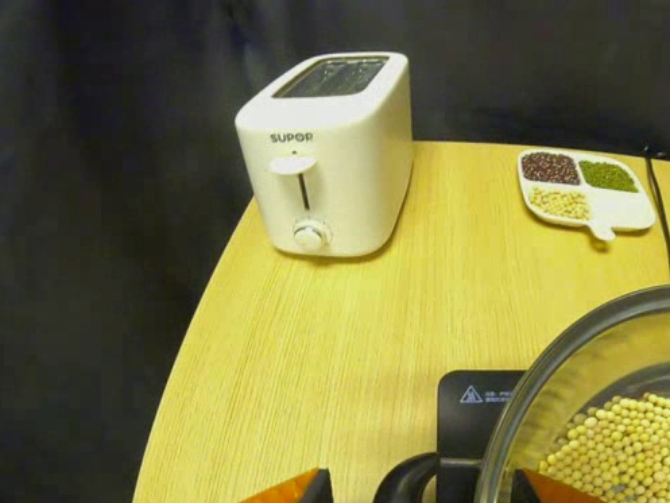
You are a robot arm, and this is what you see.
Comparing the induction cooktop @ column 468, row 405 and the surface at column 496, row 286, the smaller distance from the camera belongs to the induction cooktop @ column 468, row 405.
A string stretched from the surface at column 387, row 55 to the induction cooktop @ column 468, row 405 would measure 38.8 centimeters.
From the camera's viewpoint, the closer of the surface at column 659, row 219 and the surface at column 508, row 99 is the surface at column 659, row 219.
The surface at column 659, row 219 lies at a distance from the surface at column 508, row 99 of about 28.1 centimeters.
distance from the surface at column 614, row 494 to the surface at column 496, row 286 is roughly 22.9 centimeters
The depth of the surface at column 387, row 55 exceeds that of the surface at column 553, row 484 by 30.4 centimeters.
